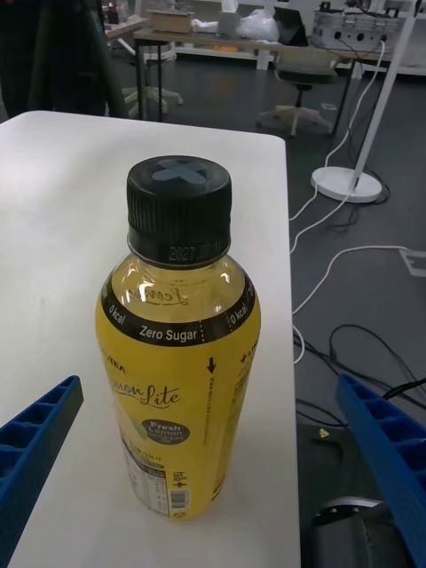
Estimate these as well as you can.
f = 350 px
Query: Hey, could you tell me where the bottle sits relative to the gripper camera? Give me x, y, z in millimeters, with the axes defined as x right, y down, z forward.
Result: (-10, 15, 107)
